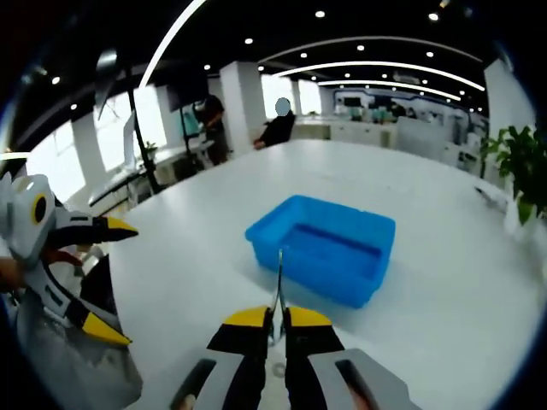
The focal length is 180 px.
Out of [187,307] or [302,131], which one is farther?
[302,131]

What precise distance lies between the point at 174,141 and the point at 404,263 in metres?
4.693

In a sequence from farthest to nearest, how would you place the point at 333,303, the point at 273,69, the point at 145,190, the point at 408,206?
the point at 273,69
the point at 145,190
the point at 408,206
the point at 333,303

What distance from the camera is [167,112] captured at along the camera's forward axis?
3182mm

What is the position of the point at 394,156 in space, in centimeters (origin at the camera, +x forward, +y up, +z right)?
(65.4, 27.2, 53.0)

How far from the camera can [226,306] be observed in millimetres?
197

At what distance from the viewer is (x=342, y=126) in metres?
2.325

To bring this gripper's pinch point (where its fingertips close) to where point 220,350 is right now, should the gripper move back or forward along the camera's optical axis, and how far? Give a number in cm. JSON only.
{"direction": "back", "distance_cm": 7.1}

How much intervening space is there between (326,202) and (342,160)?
44.7 cm

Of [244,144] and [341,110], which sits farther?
[341,110]

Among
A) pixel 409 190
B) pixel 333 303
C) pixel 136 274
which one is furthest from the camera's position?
pixel 409 190

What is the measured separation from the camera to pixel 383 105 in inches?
146.73

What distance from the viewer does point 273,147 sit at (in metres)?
0.948

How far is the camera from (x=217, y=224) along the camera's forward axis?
0.355 metres

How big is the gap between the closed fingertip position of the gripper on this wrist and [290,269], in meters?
0.084

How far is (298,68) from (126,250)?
559.5cm

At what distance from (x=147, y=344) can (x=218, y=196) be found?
40.0 centimetres

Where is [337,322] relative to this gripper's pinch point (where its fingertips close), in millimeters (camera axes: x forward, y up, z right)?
(37, -51, 61)

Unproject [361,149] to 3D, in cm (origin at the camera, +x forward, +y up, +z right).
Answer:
(76.7, 32.7, 41.2)

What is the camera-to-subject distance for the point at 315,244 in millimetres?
267

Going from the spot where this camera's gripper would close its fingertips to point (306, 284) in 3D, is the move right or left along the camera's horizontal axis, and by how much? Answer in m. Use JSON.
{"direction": "right", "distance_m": 0.032}

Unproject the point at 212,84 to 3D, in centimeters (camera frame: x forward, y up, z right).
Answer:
(349.3, 336.5, -161.5)

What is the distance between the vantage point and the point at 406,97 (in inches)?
124.71

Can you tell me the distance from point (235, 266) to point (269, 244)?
0.080 meters

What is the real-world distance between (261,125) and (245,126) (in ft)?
1.600

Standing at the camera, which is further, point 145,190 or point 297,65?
point 297,65

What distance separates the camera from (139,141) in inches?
24.10
